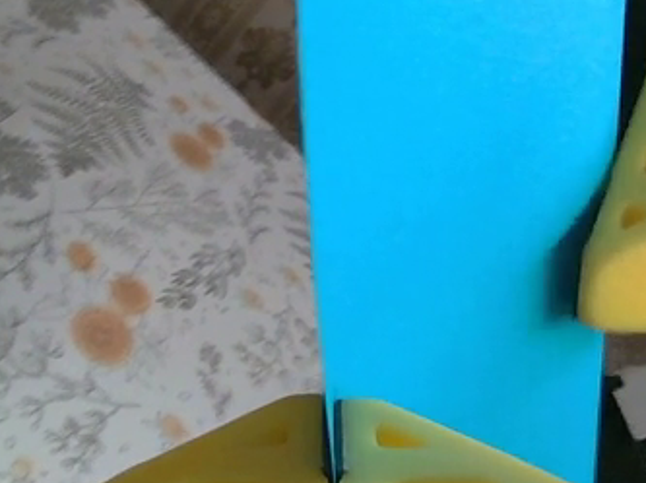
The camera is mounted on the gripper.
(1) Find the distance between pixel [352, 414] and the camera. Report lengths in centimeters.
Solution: 8.6 cm
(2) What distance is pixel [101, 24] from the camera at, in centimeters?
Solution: 64.8 cm
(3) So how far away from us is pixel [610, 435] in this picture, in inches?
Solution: 18.6 in
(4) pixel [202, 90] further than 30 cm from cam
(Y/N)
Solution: Y
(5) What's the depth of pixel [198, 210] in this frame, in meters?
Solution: 0.580 m
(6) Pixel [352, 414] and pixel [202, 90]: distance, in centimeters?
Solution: 63.9 cm
